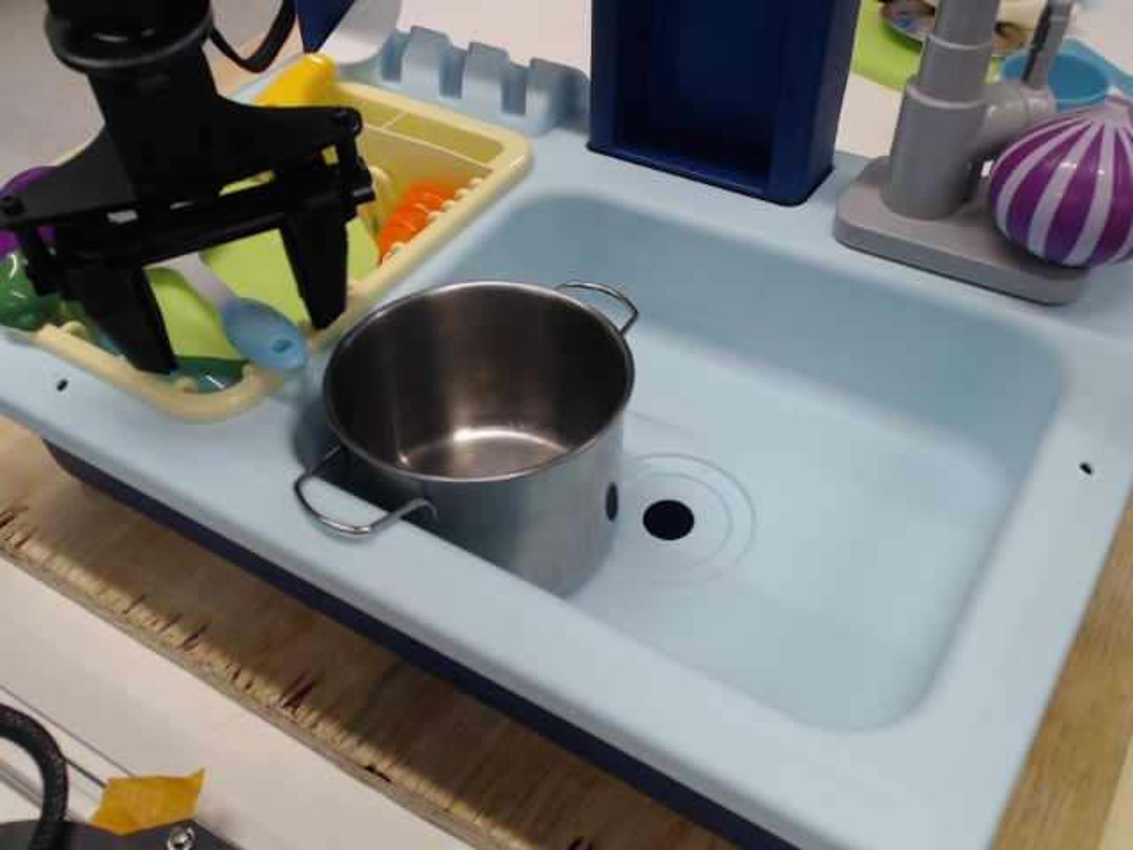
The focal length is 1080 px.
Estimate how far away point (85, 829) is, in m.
0.27
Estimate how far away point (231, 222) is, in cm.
31.4
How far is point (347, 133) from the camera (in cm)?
30.8
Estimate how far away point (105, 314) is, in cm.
30.6
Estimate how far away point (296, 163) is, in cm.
31.4
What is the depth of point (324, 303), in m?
0.34
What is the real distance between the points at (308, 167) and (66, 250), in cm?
7.0
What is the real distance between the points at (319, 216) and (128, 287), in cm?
5.7
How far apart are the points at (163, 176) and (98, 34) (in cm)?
4.1
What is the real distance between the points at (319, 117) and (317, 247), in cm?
3.7
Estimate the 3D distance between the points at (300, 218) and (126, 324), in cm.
5.9
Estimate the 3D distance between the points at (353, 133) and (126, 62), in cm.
7.1
